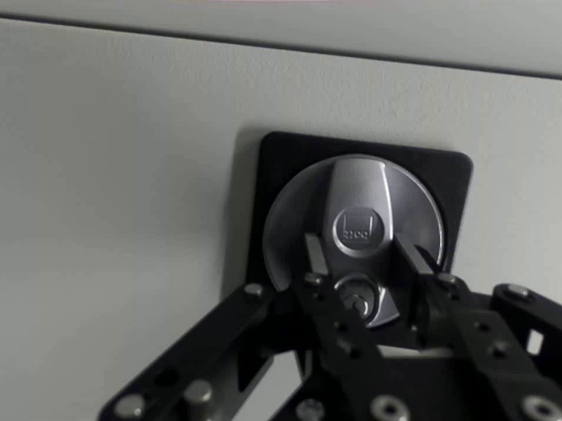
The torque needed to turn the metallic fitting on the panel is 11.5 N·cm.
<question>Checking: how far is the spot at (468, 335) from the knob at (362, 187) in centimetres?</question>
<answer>roughly 7.9 centimeters</answer>
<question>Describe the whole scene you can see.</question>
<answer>A pale grey, flat panel fills most of the view, with a dark seam running across near the top. A round, dark grey metallic fitting with a raised grip and a keyhole-like circle sits on a black square plate. Black mechanical fingers with silver screws reach in from the bottom of the view.</answer>
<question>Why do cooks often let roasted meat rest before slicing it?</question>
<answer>Resting helps the meat hold on to more of its juices when it is cut.</answer>
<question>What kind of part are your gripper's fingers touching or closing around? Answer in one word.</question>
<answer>Knob</answer>
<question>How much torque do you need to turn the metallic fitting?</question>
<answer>11.5 N·cm</answer>
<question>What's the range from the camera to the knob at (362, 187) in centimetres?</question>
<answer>Its depth is about 16.2 centimeters.</answer>
